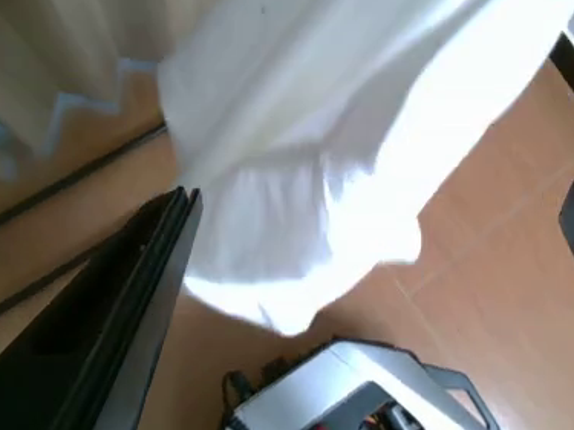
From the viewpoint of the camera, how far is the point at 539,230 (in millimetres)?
1330

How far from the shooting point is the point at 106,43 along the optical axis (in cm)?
109.7

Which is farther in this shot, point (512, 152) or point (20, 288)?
point (512, 152)

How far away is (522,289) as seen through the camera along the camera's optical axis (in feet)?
4.22

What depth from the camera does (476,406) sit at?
3.186 feet

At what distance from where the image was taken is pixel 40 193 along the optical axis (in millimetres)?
1182

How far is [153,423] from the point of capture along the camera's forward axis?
111.3 centimetres

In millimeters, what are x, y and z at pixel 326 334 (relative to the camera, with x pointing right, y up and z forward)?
(98, -286, 1198)

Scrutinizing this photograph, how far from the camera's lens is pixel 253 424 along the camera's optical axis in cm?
88.5

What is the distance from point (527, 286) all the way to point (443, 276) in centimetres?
24.8

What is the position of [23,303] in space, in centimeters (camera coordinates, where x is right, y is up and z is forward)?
(-55.7, -19.0, 113.3)

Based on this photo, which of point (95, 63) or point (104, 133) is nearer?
point (95, 63)

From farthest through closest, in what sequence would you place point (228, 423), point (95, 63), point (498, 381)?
point (498, 381)
point (95, 63)
point (228, 423)

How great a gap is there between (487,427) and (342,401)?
1.047ft

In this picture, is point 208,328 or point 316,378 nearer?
point 316,378

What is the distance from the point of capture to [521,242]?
1317 millimetres

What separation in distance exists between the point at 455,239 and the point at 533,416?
0.50 metres

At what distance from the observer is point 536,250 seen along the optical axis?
131.6 cm

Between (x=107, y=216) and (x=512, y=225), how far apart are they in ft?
3.39

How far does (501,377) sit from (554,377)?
158 millimetres

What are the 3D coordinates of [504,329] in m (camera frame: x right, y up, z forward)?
(0.572, -0.302, 1.258)

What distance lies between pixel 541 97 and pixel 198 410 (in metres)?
1.27

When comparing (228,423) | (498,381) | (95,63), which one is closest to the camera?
(228,423)
